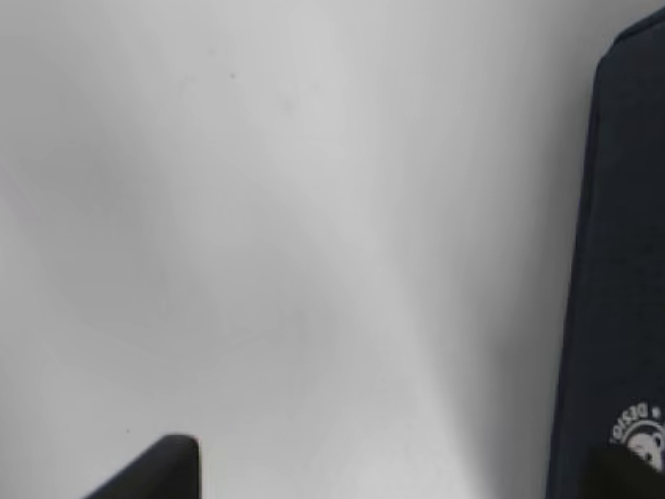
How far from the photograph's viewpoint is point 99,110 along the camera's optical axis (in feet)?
0.990

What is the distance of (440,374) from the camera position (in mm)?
288

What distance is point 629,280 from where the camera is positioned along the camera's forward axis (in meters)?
0.253

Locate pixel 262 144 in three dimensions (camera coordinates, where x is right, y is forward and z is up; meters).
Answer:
(-0.027, 0.303, 0.041)

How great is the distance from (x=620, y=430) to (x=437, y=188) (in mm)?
115

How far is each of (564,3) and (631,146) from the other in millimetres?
87

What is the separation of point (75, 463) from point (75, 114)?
129mm

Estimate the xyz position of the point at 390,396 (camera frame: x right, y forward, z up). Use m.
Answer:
(0.022, 0.285, -0.055)

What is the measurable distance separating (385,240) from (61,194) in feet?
0.400

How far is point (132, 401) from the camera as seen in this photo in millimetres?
280

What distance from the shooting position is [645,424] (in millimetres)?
226

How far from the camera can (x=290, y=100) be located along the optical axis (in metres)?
0.307

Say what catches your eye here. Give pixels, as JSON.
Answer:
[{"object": "small white round logo", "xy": [654, 449]}]

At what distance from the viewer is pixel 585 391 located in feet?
0.876

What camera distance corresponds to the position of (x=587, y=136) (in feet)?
0.997
